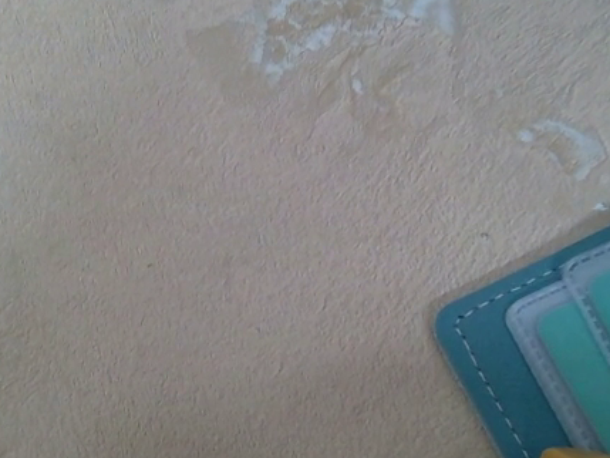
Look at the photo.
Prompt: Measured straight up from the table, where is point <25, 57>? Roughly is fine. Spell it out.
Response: Zero millimetres.

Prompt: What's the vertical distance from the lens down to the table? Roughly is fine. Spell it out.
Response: One hundred eight millimetres.

